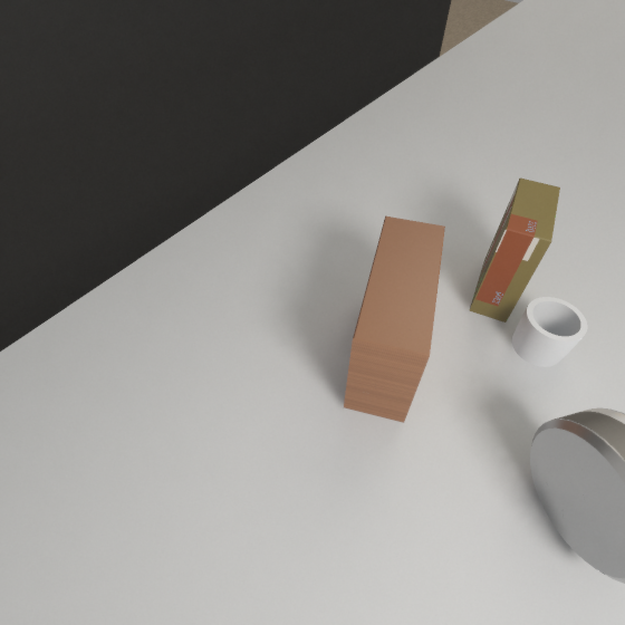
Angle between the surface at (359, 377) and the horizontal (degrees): 90
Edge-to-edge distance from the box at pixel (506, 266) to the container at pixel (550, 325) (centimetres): 0.9
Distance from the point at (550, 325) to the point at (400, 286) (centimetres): 16.0
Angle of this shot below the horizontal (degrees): 50
